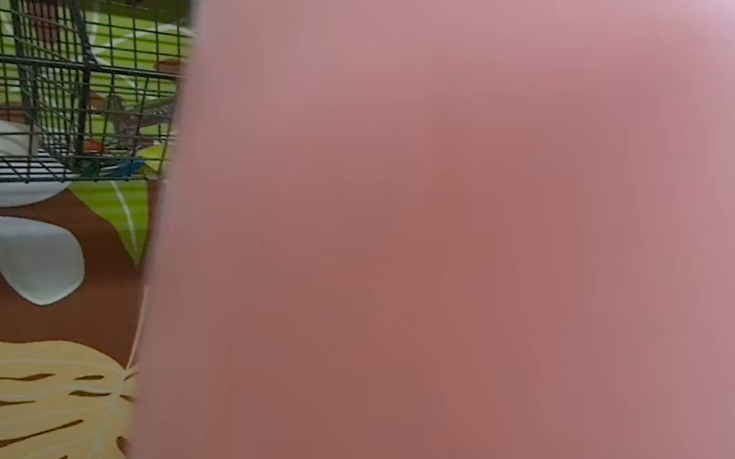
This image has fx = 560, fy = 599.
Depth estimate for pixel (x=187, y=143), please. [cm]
6 cm

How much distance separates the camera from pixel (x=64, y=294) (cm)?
47 cm

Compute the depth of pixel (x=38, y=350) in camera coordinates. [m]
0.47 m

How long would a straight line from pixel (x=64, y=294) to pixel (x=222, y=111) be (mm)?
454 mm

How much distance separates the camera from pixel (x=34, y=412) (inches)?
19 in

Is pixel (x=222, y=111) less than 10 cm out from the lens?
Yes

